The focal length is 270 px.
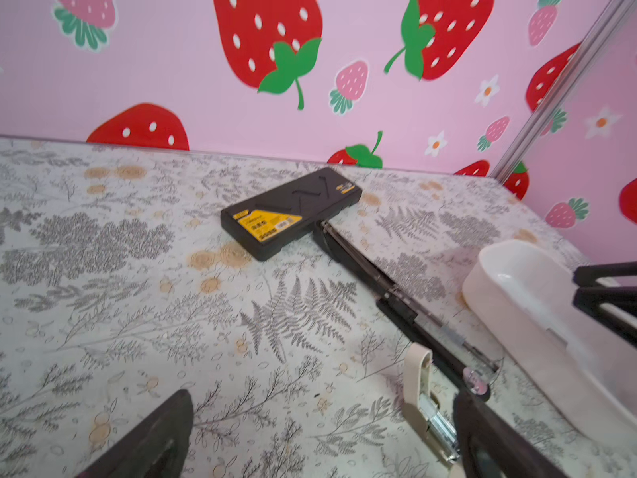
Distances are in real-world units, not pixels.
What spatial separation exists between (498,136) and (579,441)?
26.90 inches

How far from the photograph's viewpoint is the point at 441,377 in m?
0.296

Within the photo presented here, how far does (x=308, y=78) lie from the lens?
0.512m

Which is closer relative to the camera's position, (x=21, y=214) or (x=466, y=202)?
(x=21, y=214)

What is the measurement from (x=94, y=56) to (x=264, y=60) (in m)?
0.248

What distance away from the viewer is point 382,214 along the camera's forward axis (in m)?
0.503

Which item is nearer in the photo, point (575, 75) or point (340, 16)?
point (340, 16)

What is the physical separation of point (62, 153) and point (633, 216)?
106.3cm

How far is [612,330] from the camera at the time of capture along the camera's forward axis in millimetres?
186

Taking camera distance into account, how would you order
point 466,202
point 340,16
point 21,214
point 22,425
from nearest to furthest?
point 22,425
point 21,214
point 340,16
point 466,202

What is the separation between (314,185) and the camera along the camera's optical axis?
0.468 meters

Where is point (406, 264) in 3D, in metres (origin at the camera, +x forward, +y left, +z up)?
(0.419, -0.140, -0.039)

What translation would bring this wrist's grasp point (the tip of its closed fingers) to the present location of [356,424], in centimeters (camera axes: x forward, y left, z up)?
(15.2, -3.4, -10.8)

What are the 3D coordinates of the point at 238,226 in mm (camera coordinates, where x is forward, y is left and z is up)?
(357, 106, 14)

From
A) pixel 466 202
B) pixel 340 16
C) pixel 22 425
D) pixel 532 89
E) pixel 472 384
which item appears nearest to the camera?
pixel 22 425

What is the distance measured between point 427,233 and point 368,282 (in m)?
0.204

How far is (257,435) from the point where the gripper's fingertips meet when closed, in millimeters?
173

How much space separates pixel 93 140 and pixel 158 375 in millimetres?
437

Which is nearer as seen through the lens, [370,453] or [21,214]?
[370,453]

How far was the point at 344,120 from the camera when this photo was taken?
582 mm

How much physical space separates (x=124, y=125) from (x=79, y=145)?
0.073 m

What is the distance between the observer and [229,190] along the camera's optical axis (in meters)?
0.448

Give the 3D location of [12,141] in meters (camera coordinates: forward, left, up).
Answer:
(0.411, 0.450, 0.134)

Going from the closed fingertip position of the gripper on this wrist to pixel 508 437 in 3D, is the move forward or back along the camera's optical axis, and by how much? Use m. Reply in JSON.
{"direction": "back", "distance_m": 0.026}

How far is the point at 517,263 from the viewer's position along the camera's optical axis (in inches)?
16.95

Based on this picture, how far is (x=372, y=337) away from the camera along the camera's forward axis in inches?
12.30

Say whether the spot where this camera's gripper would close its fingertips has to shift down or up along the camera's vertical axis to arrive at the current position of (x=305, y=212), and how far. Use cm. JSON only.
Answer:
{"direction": "up", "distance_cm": 9.2}
